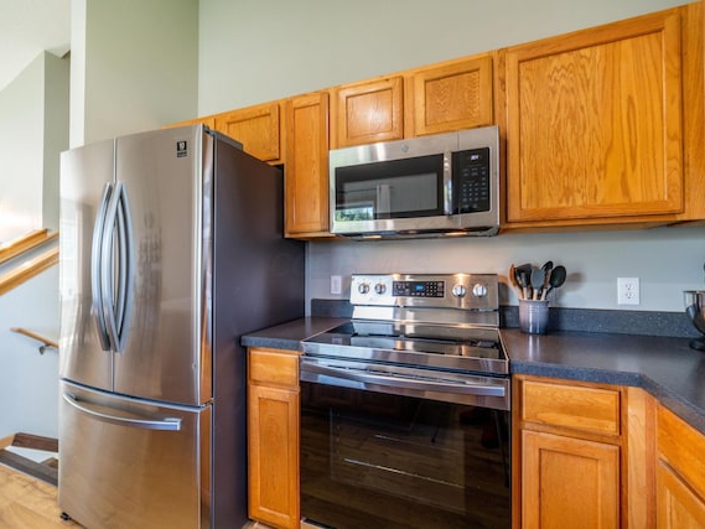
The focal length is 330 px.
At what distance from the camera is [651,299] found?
1.52 meters

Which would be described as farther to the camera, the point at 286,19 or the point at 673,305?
the point at 286,19

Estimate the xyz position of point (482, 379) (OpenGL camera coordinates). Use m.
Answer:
(0.44, -0.39, -1.14)

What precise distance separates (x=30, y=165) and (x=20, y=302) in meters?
2.05

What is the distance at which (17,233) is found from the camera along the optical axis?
364 cm

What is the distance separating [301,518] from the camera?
4.72 ft

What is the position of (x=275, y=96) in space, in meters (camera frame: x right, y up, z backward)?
(-0.54, 1.19, -2.34)

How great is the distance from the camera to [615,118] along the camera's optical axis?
1304mm

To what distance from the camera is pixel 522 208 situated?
4.69 feet

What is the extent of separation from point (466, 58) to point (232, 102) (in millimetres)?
1757

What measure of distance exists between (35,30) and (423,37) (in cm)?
360

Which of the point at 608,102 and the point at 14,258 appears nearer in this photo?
the point at 608,102

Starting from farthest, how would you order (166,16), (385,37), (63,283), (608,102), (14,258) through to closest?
(14,258) → (166,16) → (385,37) → (63,283) → (608,102)

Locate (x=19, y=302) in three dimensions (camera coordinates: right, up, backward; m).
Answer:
(-2.39, -0.27, -2.37)

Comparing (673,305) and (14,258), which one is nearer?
(673,305)

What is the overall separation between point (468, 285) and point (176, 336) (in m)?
1.37

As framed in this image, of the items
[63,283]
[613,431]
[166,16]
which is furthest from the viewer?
[166,16]

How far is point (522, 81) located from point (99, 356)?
7.23ft

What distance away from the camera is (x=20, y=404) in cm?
229

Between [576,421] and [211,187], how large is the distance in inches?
61.6

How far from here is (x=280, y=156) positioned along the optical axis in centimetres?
187

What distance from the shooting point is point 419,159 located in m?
1.51

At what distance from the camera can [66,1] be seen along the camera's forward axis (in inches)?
105
